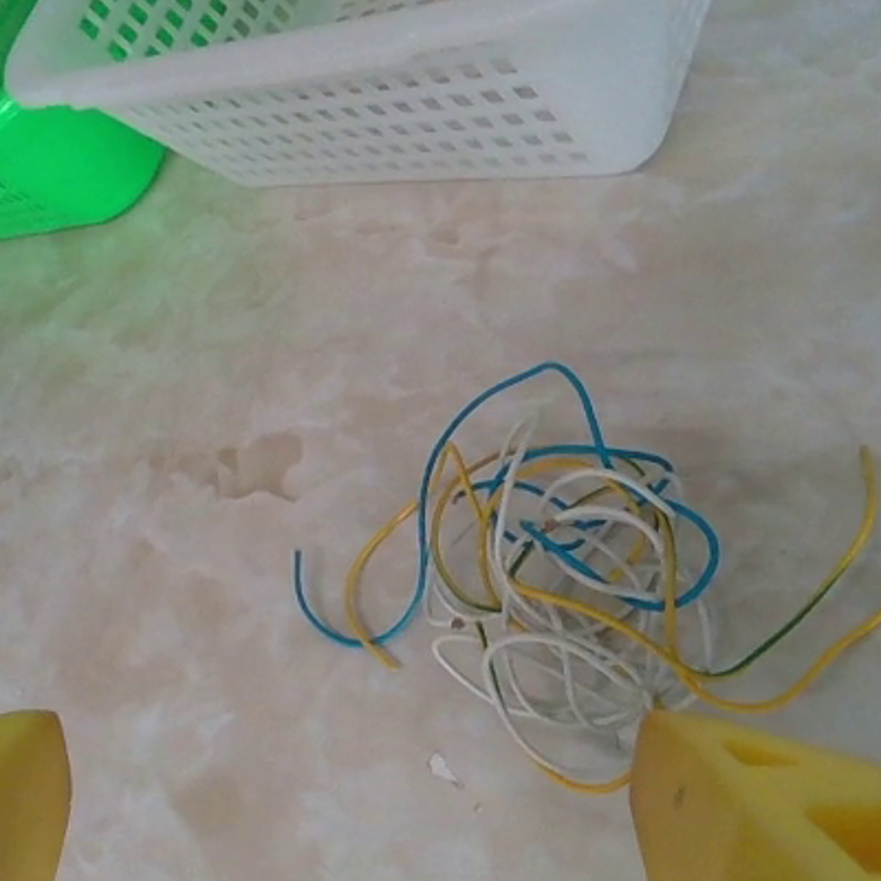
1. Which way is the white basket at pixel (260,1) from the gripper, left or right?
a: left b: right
a
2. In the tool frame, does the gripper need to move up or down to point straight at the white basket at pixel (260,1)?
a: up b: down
a
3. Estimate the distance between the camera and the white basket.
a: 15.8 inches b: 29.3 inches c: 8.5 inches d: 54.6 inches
a
